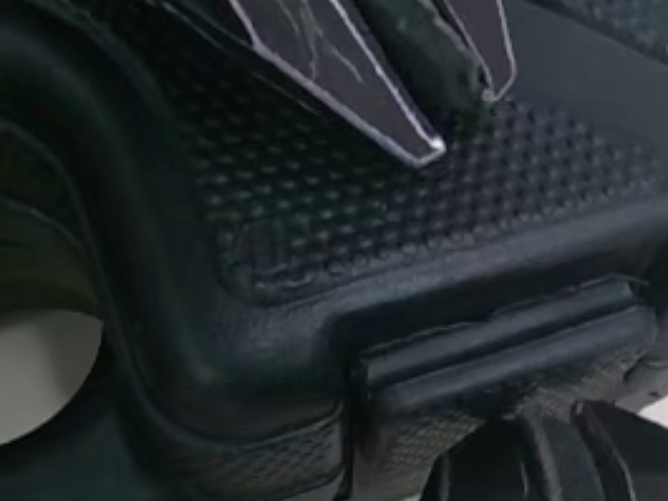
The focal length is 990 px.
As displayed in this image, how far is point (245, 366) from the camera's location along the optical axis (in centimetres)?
8.3

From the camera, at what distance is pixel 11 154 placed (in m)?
0.103

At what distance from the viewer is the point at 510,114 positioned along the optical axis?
89 millimetres

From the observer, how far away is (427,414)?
0.088m

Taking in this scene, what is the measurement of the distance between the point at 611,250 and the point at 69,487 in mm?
54

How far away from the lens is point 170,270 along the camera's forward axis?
86mm

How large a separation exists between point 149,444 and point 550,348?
37 millimetres

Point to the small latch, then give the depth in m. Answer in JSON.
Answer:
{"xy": [510, 358], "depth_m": 0.089}

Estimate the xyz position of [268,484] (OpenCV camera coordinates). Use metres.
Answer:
(-0.006, 0.021, 0.092)

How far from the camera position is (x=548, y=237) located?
8.8cm

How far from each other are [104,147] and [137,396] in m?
0.022

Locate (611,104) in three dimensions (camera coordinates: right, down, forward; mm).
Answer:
(27, -14, 95)

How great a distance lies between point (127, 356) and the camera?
0.089m

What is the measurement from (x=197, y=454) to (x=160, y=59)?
3.4cm

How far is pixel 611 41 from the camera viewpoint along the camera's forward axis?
99mm
